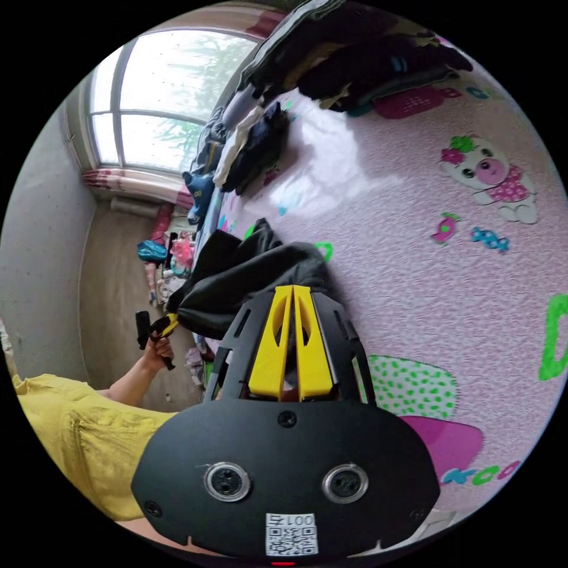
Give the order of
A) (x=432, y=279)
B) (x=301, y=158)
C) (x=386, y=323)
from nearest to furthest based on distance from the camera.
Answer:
(x=432, y=279) → (x=386, y=323) → (x=301, y=158)

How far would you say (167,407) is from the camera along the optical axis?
2.582m

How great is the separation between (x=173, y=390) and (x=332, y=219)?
4248 millimetres

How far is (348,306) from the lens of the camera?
230 mm

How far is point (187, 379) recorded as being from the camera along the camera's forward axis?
295.3 cm

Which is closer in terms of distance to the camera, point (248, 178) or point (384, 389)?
point (384, 389)

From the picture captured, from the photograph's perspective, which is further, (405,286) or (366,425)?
(405,286)

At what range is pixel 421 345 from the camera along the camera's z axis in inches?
5.63

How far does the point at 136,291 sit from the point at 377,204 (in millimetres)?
3834

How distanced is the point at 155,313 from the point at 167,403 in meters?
2.071

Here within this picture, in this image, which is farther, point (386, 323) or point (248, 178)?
point (248, 178)

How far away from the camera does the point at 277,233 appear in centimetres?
39.8

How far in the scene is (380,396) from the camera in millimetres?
170

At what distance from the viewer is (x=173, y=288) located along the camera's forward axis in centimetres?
195.4

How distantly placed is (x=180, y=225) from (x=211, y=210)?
2107mm

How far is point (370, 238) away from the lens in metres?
0.209

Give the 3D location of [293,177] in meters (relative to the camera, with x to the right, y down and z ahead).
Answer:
(0.020, -0.289, 0.373)

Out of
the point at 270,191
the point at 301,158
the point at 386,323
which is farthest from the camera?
the point at 270,191

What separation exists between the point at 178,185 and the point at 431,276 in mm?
3233

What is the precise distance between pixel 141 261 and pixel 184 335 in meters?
1.758

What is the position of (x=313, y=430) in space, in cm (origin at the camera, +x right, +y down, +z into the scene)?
(0.9, 4.4, 4.1)

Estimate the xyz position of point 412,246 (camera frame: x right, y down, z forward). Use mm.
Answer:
(152, -51, 162)

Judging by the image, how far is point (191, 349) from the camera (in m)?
3.005
